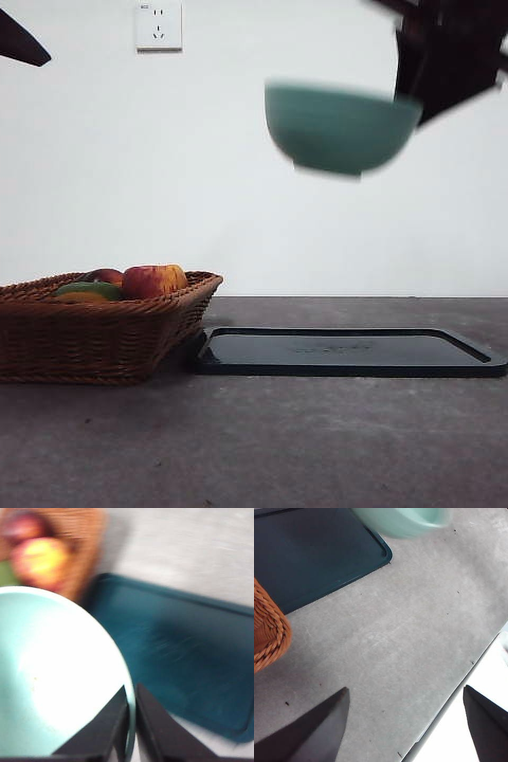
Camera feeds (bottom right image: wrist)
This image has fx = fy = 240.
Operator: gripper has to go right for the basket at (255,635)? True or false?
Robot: False
